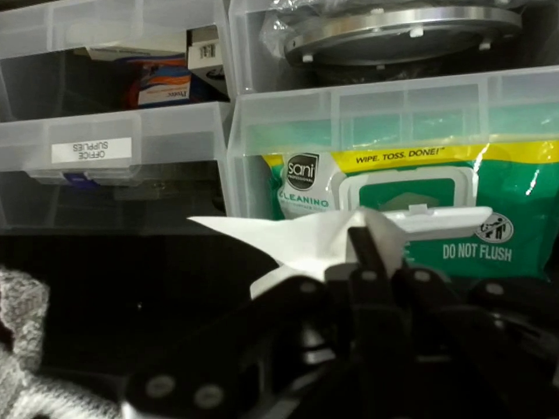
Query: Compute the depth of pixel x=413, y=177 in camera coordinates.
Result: approx. 0.335 m
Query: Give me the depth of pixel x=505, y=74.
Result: approx. 0.283 m
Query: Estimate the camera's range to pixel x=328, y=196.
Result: approx. 0.353 m
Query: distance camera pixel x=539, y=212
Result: approx. 0.326 m
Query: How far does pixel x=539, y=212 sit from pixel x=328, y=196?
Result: approx. 0.165 m
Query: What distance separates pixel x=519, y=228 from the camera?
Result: approx. 0.335 m
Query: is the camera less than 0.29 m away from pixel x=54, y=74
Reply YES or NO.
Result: NO
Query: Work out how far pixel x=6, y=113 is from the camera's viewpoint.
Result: approx. 0.454 m
